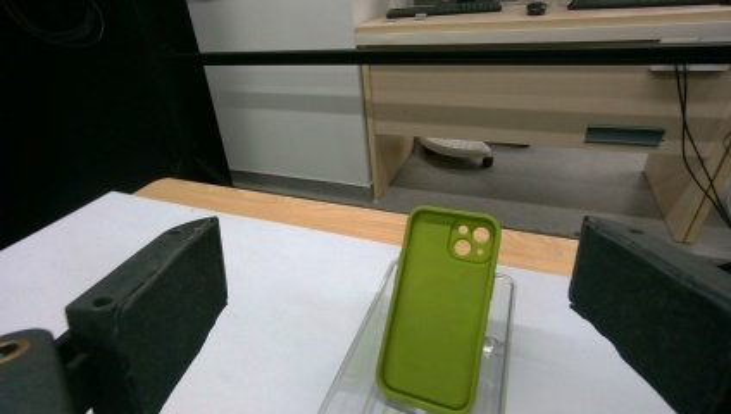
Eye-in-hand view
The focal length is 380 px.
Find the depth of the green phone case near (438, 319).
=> 0.29 metres
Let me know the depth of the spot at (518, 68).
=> 1.24 metres
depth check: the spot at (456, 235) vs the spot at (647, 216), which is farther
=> the spot at (647, 216)
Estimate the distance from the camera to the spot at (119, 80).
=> 1.38 metres
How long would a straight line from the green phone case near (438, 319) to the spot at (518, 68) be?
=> 1.18 metres
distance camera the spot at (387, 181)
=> 1.84 metres
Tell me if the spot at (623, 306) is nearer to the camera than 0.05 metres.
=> no
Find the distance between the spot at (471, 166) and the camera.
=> 1.98 metres
